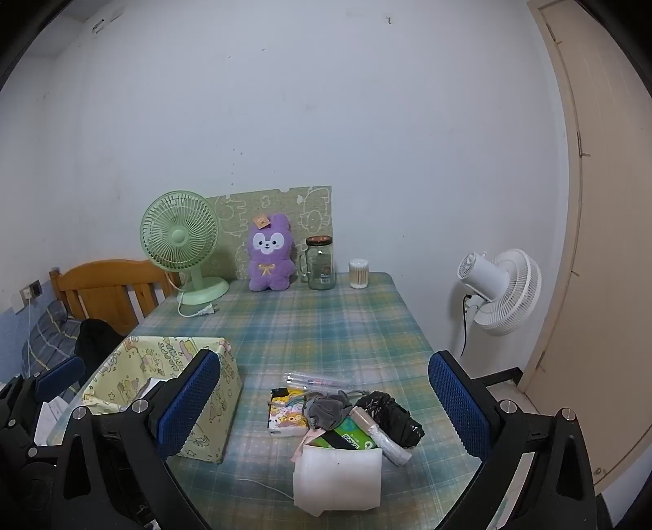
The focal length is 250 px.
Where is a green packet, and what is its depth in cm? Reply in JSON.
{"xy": [347, 435], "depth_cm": 25.1}
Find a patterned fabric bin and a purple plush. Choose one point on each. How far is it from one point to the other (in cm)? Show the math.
Patterned fabric bin: pixel (139, 359), depth ≈ 33.1 cm
Purple plush: pixel (270, 244), depth ≈ 69.1 cm
Difference across the image ≈ 29.2 cm
Depth difference = 69.1 − 33.1 = 36.0 cm
Total distance = √(difference across the image² + depth difference²) = √(29.2² + 36.0²) = 46.4 cm
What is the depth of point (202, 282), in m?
0.71
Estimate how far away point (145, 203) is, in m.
0.69
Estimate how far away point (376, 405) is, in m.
0.28
